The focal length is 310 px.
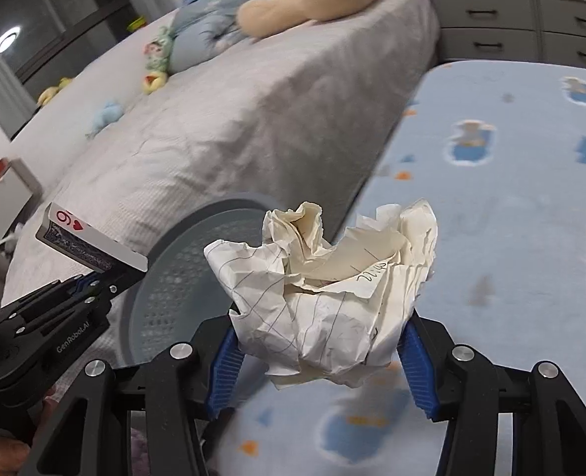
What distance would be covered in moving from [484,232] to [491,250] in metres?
0.019

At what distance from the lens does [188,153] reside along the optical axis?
0.482m

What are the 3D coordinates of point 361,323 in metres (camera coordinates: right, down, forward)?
(0.021, 0.028, 0.093)

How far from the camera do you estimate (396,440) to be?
0.163 meters

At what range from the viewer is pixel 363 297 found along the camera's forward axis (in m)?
0.094

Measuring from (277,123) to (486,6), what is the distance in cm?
104.1

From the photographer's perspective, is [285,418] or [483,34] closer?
[285,418]

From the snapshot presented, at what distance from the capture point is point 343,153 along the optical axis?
0.721 meters

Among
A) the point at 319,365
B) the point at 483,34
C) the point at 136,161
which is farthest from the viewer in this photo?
the point at 483,34

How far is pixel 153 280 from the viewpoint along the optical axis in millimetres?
397

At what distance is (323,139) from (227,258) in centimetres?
60.8

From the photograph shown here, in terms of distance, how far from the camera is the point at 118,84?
1453 mm

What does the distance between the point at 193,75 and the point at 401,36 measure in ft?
2.715

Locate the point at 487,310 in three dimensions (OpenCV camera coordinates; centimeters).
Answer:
(14.1, 5.7, 18.7)

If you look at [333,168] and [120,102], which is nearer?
[333,168]

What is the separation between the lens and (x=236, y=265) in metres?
0.101

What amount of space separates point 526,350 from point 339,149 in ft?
2.062

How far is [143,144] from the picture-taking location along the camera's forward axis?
0.627 metres

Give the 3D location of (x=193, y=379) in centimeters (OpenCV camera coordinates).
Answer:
(-2.7, 3.8, 7.2)

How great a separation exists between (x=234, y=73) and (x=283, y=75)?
0.656 feet

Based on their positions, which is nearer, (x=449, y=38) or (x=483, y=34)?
(x=483, y=34)

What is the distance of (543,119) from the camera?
25.8 centimetres

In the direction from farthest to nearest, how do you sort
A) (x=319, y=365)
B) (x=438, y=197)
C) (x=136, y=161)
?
(x=136, y=161), (x=438, y=197), (x=319, y=365)
